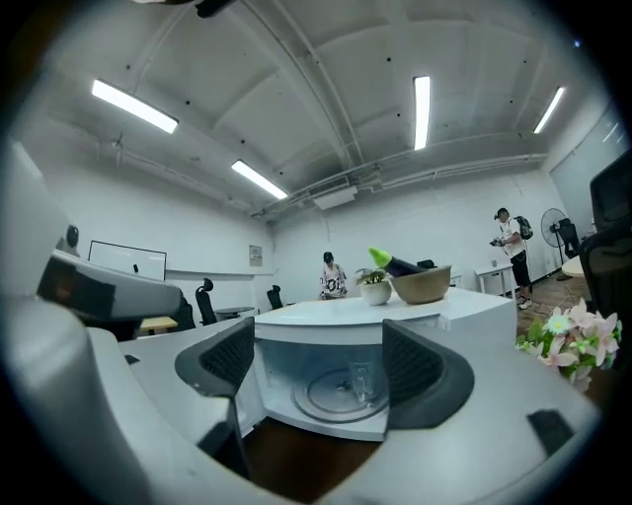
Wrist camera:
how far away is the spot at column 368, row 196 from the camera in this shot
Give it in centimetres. 347.9 cm
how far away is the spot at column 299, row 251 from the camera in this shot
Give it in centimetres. 417.9 cm
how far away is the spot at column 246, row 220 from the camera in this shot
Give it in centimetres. 381.0 cm
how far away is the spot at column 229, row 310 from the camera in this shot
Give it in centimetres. 254.7 cm
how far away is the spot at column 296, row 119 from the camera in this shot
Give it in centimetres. 196.2 cm
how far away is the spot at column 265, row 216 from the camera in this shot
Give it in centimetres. 428.6 cm
